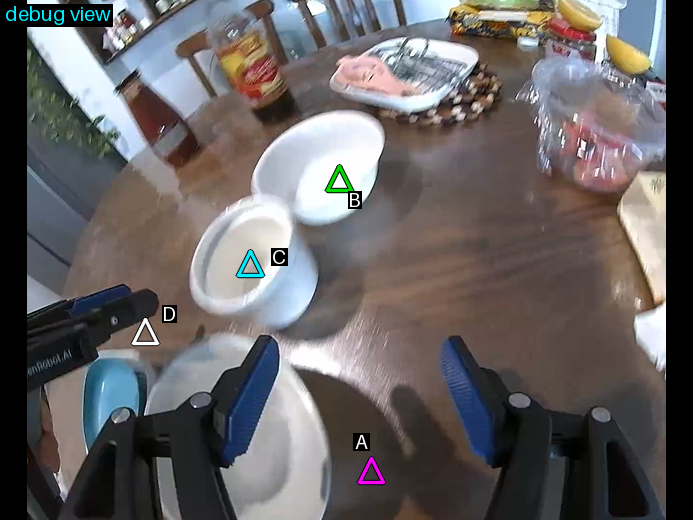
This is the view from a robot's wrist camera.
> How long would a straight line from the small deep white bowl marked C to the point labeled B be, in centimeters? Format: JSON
{"value_cm": 11.2}
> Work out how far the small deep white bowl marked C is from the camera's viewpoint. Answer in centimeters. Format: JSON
{"value_cm": 23.5}
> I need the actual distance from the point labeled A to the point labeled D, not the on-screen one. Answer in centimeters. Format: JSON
{"value_cm": 27.1}
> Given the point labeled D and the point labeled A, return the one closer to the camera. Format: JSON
{"value": "point labeled A"}
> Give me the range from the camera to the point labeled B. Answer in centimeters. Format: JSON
{"value_cm": 27.3}
